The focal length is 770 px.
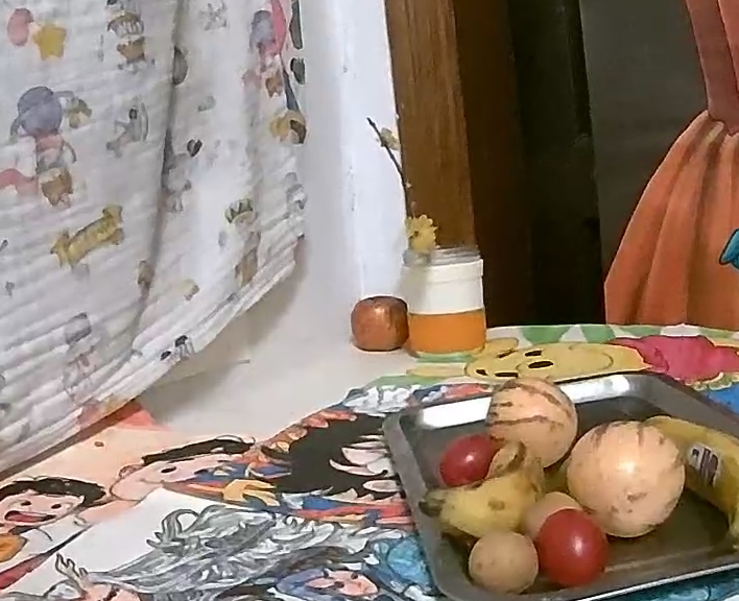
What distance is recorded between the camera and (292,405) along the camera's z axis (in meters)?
0.64

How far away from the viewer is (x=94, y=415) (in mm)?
531

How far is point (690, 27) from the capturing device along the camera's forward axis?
89.5 cm

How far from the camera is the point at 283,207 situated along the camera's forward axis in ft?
2.42

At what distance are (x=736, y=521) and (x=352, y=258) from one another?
2.159 feet

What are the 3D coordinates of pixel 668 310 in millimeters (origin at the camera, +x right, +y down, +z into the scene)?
(385, 2, 965)

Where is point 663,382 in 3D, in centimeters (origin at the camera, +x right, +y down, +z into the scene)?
(20.1, 5.1, 50.8)

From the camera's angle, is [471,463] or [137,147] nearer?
[471,463]

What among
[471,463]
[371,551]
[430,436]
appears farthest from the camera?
[430,436]

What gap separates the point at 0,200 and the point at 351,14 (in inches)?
21.23

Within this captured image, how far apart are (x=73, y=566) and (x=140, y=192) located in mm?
315

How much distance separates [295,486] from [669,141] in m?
0.72

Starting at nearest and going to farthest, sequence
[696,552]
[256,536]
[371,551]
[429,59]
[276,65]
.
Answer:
1. [696,552]
2. [371,551]
3. [256,536]
4. [276,65]
5. [429,59]

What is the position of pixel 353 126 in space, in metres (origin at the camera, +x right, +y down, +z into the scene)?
(-0.019, -0.204, 0.899)

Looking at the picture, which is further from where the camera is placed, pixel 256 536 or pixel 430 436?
pixel 430 436

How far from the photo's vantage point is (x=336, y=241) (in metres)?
0.88

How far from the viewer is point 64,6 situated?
50.4 centimetres

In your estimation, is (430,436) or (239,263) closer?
(430,436)

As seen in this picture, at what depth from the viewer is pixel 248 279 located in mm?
687

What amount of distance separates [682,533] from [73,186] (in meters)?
0.44

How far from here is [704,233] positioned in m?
0.93

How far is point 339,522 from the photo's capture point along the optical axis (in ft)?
1.23

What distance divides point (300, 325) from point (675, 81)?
56.1 cm
